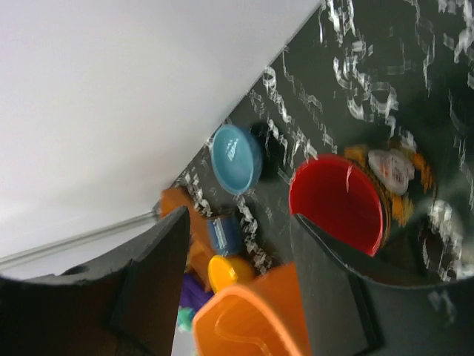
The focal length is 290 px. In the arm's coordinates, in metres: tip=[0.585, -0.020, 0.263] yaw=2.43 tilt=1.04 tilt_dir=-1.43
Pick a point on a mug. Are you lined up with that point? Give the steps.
Mug: at (338, 200)
Where the gripper would land if lowered vertically: (399, 168)
Offset right in the image ≈ -0.077 m
Offset up in the image ≈ -0.057 m
Image right, in the arm's axes = (cos(yaw), sin(yaw)) = (cos(2.43), sin(2.43)) = (-0.757, 0.653)
Image up, in the arm's axes = (-sin(yaw), cos(yaw)) = (-0.653, -0.757)
Move = offset right · image right + offset up · image up = -0.077 · (-0.757, 0.653) + (-0.057) · (-0.653, -0.757) = (0.096, -0.007) m
Goal = tip + move = (0.585, -0.020) + (0.096, -0.007) = (0.681, -0.027) m
Distance to move = √(0.096² + (-0.007)²) = 0.096 m
Lined up (within 0.02 m)? 0.096 ≥ 0.02, so no
